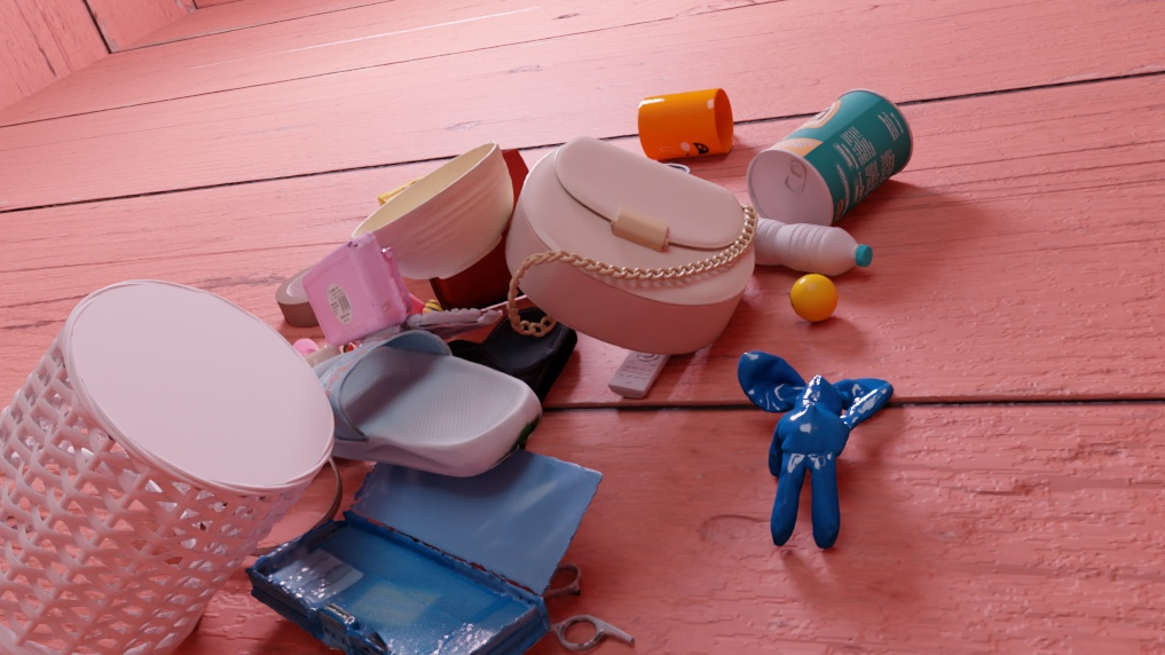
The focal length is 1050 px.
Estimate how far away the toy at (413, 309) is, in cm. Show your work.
Edges: (340, 347), (438, 303)
True span ≈ 10.6 cm
Span in pixels = √((438 - 340)² + (347 - 303)²) = 107 px
Distance = focal length × true span / span in pixels = 1050 × 10.6 / 107 = 104.0 cm
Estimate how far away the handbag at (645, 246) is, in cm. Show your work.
Edges: (506, 246), (754, 246)
True span ≈ 21.8 cm
Span in pixels = 754 - 506 = 248 px
Distance = focal length × true span / span in pixels = 1050 × 21.8 / 248 = 92.3 cm
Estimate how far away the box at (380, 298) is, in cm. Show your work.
Edges: (319, 326), (500, 308)
True span ≈ 15.2 cm
Span in pixels = √((500 - 319)² + (326 - 308)²) = 182 px
Distance = focal length × true span / span in pixels = 1050 × 15.2 / 182 = 87.7 cm
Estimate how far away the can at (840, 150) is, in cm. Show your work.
Edges: (760, 215), (903, 115)
True span ≈ 17.3 cm
Span in pixels = √((903 - 760)² + (215 - 115)²) = 174 px
Distance = focal length × true span / span in pixels = 1050 × 17.3 / 174 = 104.4 cm
